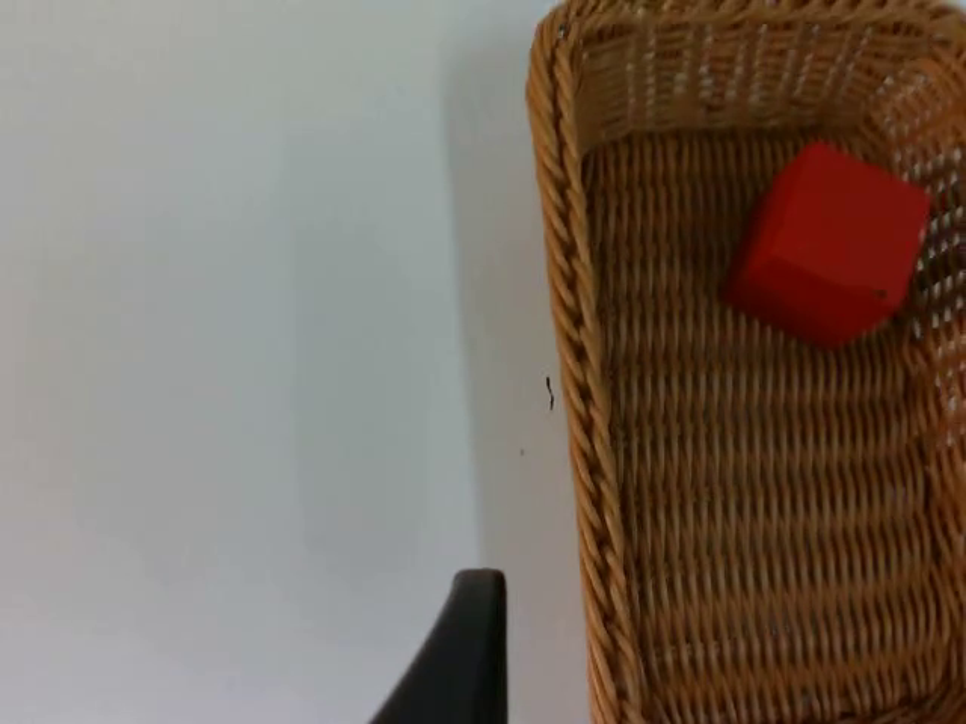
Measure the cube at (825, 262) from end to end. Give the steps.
Physical size ≈ 6.9 cm
Endpoints: (794, 333), (870, 166)
Size in pixels = √((870 - 794)² + (333 - 166)²) = 183 px
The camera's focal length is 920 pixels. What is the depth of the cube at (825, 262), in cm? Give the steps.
Distance = focal length · physical size / size in pixels = 920 · 6.9 / 183 = 34.7 cm
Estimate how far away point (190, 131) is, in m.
0.383
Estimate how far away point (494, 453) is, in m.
0.365
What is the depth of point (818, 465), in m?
0.370
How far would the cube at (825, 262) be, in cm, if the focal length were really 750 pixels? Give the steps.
Distance = focal length · physical size / size in pixels = 750 · 6.9 / 183 = 28.3 cm
